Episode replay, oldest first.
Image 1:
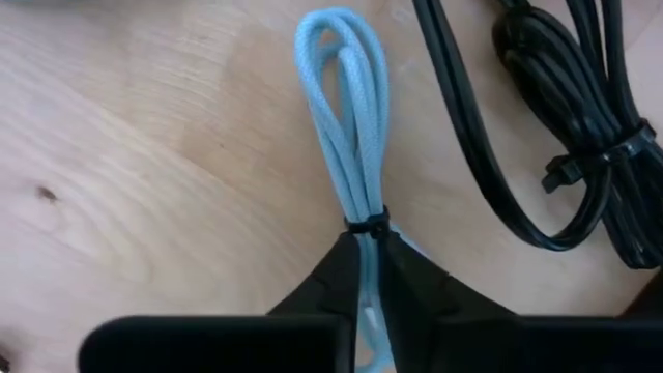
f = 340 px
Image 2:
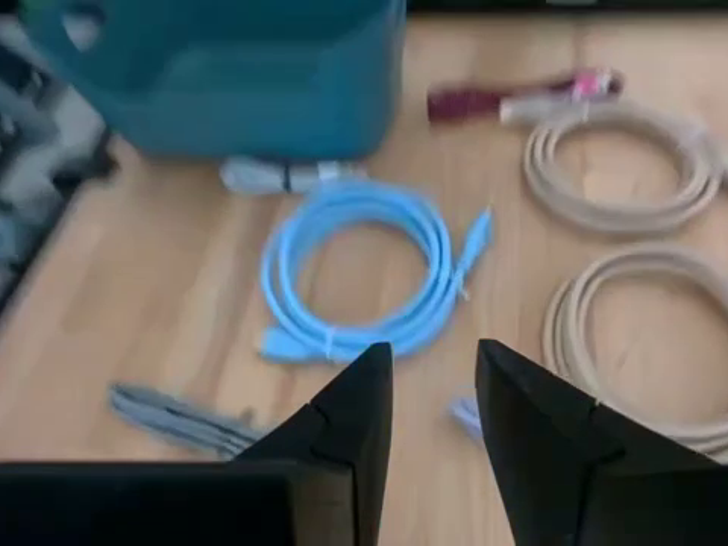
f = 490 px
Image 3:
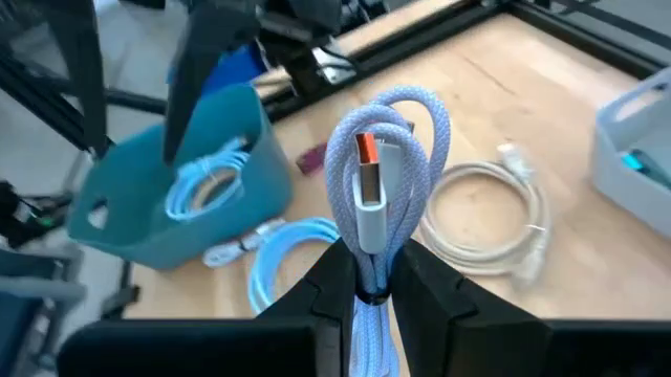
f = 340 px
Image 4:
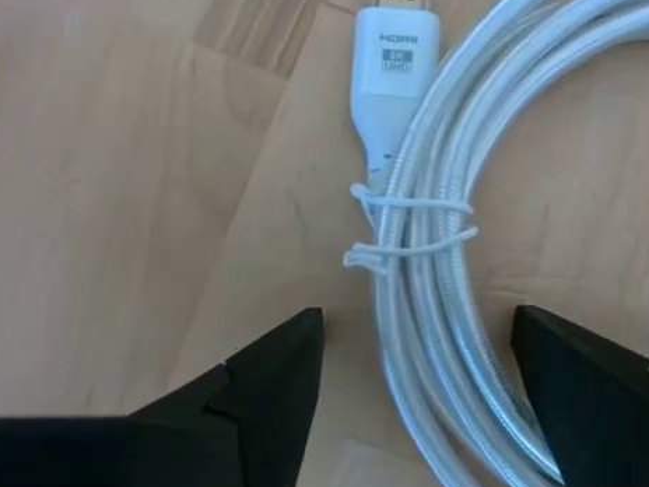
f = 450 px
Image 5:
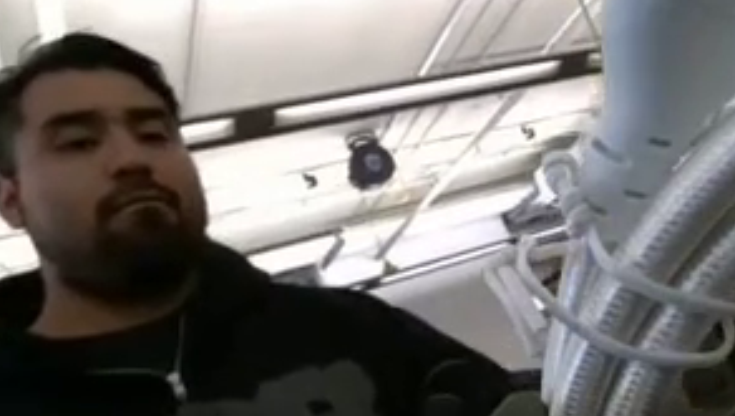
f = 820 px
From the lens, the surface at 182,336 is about 825 mm away.
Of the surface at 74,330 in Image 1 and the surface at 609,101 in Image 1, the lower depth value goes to the surface at 609,101 in Image 1.
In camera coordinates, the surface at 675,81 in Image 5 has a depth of 83 mm.
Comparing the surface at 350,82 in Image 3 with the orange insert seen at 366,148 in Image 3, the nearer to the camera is the orange insert seen at 366,148 in Image 3.
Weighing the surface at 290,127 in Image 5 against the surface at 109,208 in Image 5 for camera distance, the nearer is the surface at 109,208 in Image 5.
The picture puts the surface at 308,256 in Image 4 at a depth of 114 mm.
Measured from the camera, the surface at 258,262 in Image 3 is 410 mm away.
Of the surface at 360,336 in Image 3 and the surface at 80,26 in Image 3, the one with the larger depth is the surface at 80,26 in Image 3.
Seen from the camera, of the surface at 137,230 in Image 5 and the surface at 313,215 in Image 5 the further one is the surface at 313,215 in Image 5.
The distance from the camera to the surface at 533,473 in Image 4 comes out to 95 mm.
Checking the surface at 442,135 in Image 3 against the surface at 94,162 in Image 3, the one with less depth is the surface at 442,135 in Image 3.
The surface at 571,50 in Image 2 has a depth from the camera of 456 mm.
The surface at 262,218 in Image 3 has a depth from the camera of 460 mm.
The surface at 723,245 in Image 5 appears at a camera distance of 78 mm.
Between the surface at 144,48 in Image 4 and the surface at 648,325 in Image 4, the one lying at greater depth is the surface at 144,48 in Image 4.
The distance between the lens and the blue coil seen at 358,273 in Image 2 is 353 mm.
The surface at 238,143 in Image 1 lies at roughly 105 mm from the camera.
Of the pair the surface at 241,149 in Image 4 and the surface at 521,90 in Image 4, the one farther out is the surface at 241,149 in Image 4.
